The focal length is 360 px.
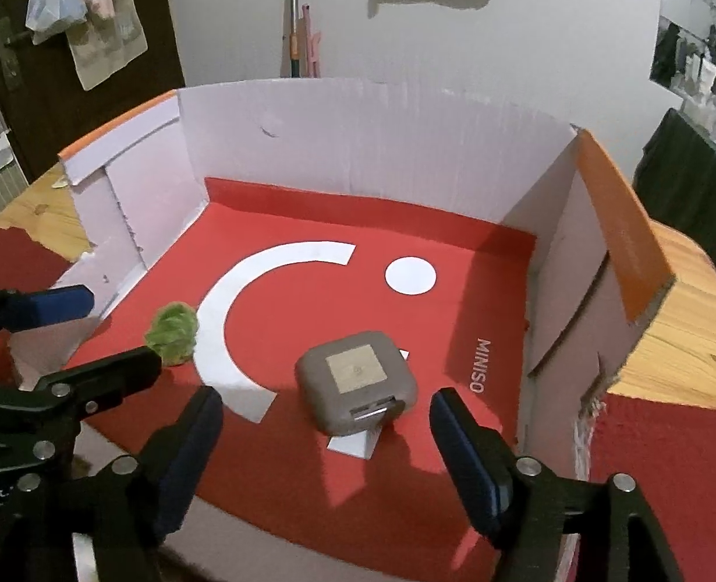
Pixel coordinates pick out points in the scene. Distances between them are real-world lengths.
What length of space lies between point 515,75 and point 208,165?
3.353ft

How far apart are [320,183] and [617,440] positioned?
250 mm

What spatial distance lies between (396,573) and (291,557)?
0.137ft

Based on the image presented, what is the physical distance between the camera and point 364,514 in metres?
0.127

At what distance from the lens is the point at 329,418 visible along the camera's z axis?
144 mm

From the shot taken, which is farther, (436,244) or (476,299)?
(436,244)

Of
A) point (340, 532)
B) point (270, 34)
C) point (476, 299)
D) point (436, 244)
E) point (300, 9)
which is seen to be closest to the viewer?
point (340, 532)

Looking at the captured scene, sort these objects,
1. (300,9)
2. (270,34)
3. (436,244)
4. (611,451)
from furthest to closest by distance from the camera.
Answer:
(270,34) → (300,9) → (436,244) → (611,451)

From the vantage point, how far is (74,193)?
15.7cm

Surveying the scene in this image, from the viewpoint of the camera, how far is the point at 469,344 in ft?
0.621

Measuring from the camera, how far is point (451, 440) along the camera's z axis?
0.092m

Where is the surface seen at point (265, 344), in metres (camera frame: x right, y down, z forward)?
(-0.051, 0.029, 0.190)

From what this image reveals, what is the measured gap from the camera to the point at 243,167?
0.819ft

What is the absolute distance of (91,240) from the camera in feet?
0.592

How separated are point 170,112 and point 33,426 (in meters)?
0.230

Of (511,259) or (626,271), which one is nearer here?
(626,271)

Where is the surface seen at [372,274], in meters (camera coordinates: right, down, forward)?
(0.009, -0.011, 0.227)

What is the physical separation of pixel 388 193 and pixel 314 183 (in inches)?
2.11

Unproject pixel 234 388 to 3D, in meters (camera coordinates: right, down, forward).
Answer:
(-0.062, 0.049, 0.169)

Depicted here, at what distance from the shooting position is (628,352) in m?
0.087

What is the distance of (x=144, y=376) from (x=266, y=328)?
86 millimetres

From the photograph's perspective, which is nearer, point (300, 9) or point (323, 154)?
point (323, 154)

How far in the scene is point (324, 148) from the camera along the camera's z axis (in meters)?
0.224
